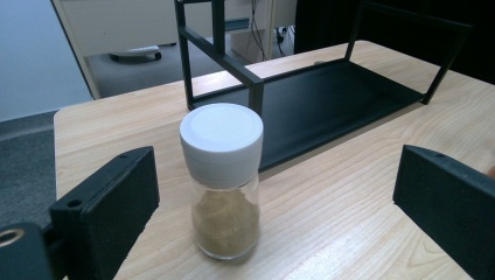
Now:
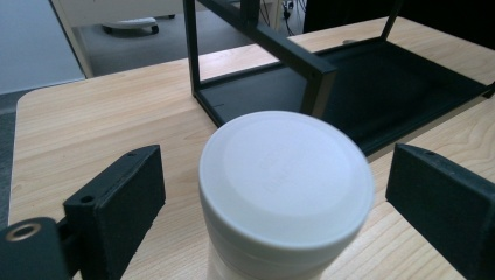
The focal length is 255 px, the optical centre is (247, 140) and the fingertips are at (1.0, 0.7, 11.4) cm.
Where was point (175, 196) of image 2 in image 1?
[173, 177]
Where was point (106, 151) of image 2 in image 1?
[123, 148]
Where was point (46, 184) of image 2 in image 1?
[80, 171]
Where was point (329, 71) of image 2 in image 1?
[259, 82]
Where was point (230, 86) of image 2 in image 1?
[217, 100]
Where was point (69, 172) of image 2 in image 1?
[96, 162]
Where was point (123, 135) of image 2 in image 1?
[134, 137]
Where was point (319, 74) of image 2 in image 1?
[253, 84]
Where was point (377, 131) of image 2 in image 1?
[328, 129]
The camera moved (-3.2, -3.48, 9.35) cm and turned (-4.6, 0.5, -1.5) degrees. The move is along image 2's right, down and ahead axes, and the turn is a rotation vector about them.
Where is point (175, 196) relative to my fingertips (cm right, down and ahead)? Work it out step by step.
Match in image 1: (173, 177)
Lens distortion: small
Without the rotation = (173, 177) rotated by (4.6, -0.5, 1.5) degrees = (171, 154)
Shift in y = 154 − 196 = -42 px
Pixels from centre = 154 − 140 = 14 px
Depth = (focal length × move down − pixels from centre × move ahead) / shift = (255 × (-3.48) − 14 × 9.35) / (-42) = (-887.4 − 130.9) / (-42) = -1018.3 / (-42) = 24.2 cm
Right of the camera = (x − centre x) × depth / focal length = (175 − 247) × 24.2 / 255 = -6.8 cm
Down from the camera = (y − centre y) × depth / focal length = (196 − 140) × 24.2 / 255 = 5.3 cm
Offset = (right, down, depth) − fingertips = (-6.8, 5.3, 24.2) − (1.0, 0.7, 11.4) = (-7.8, 4.6, 12.8) cm
Between the fingers? no
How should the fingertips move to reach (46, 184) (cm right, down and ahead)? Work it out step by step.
Match in image 1: (80, 171)
Lens distortion: small
Without the rotation = (80, 171) rotated by (4.6, -0.5, 1.5) degrees = (77, 146)
Shift in y = 146 − 184 = -38 px
Pixels from centre = 146 − 140 = 6 px
Depth = (focal length × move down − pixels from centre × move ahead) / shift = (255 × (-3.48) − 6 × 9.35) / (-38) = (-887.4 − 56.1) / (-38) = -943.5 / (-38) = 24.8 cm
Right of the camera ≈ -19.9 cm
Down from the camera ≈ 4.4 cm
Offset = (right, down, depth) − fingertips = (-19.9, 4.4, 24.8) − (1.0, 0.7, 11.4) = (-20.9, 3.7, 13.4) cm
Between the fingers? no
